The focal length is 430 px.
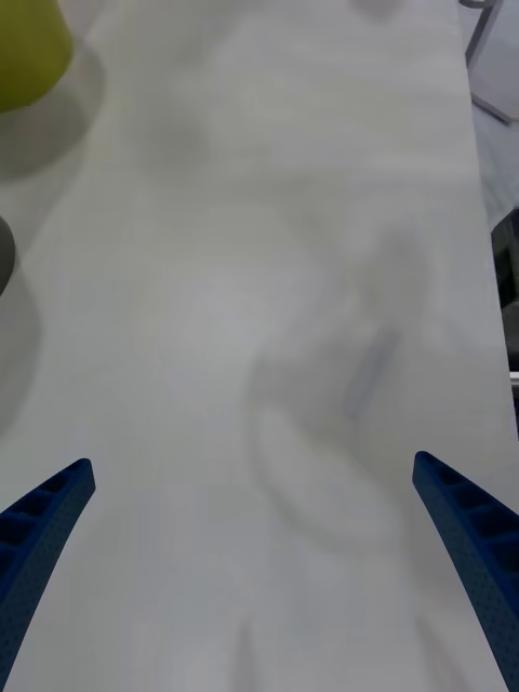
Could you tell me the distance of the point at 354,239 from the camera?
0.376m

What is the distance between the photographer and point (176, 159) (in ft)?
1.380

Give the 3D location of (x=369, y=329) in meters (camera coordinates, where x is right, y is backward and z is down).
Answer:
(0.092, -0.351, -0.016)

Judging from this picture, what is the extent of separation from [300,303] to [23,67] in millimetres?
379

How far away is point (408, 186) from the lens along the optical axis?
1.272 ft

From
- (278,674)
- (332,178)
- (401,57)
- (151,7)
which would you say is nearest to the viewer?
(278,674)

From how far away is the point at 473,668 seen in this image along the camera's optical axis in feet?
0.909

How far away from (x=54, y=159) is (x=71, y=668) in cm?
45.2

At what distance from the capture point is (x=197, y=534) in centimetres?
31.6

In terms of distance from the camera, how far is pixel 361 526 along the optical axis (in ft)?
1.008

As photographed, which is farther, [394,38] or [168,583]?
[394,38]

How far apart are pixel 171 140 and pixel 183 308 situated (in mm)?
187

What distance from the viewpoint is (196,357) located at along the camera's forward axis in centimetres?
35.7

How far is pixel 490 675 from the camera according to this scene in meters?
0.276

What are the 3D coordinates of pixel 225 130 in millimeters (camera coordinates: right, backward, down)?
(-33, -425, -219)

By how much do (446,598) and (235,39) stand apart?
0.560 metres

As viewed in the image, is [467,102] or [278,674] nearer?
[278,674]
